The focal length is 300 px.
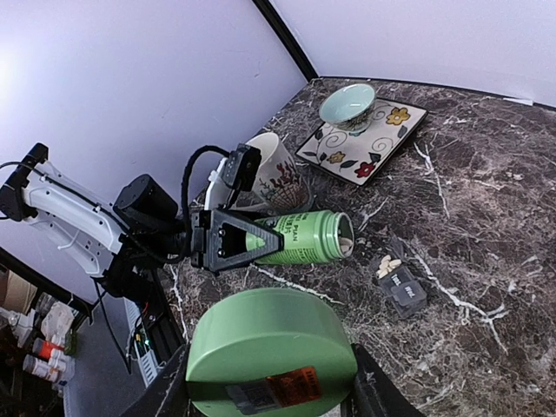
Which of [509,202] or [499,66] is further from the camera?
[499,66]

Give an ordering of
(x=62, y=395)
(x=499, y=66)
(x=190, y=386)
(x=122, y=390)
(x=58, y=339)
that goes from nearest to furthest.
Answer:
(x=190, y=386)
(x=499, y=66)
(x=122, y=390)
(x=62, y=395)
(x=58, y=339)

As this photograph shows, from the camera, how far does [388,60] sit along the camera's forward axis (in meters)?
0.601

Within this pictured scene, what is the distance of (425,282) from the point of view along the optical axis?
0.327m

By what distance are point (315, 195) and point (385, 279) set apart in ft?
0.765

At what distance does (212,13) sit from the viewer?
2.235 ft

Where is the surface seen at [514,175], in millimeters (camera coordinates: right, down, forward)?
(348, -48, 322)

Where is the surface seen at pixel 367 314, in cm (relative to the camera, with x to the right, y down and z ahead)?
(12.3, 13.3, 34.8)

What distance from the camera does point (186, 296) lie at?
0.567 metres

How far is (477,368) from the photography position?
0.754 feet

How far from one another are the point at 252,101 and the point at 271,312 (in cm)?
83.5

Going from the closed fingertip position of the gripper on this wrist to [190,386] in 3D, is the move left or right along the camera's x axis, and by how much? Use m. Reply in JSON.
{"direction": "left", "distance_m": 0.022}

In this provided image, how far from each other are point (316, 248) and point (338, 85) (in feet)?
2.013

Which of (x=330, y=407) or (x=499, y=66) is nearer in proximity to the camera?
(x=330, y=407)

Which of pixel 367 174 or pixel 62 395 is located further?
pixel 62 395

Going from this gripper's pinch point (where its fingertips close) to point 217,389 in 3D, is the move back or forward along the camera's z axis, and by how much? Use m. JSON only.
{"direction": "back", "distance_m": 0.024}

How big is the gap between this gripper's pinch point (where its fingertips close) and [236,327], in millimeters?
36

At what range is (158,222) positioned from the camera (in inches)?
13.57

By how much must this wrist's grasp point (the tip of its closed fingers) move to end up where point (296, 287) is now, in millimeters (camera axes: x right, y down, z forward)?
(40, 65, 344)

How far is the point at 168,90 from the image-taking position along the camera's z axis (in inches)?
27.64

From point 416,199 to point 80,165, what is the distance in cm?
74.5

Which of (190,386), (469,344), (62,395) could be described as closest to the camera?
(190,386)

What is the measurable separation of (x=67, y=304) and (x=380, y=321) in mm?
844

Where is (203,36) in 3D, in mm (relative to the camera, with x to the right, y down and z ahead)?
(-177, -464, 694)

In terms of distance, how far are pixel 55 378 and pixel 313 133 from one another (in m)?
0.970

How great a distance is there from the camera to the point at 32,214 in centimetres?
38.5

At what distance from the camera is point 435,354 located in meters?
0.268
